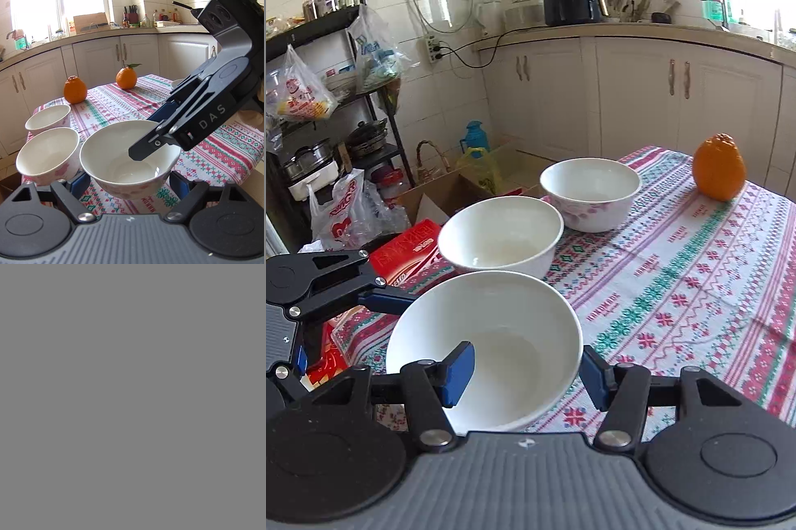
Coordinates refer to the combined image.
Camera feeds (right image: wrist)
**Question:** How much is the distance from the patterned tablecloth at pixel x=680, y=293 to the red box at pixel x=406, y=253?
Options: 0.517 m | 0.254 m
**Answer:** 0.517 m

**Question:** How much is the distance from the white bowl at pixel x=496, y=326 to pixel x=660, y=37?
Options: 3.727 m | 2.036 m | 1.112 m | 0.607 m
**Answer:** 1.112 m

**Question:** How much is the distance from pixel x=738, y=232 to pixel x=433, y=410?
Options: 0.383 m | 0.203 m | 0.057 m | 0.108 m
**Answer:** 0.383 m

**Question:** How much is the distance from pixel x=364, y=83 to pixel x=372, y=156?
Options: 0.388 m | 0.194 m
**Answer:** 0.388 m

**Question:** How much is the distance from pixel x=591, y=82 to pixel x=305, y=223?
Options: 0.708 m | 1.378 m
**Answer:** 1.378 m

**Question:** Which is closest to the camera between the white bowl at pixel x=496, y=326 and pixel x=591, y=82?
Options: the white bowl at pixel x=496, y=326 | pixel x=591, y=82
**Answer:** the white bowl at pixel x=496, y=326

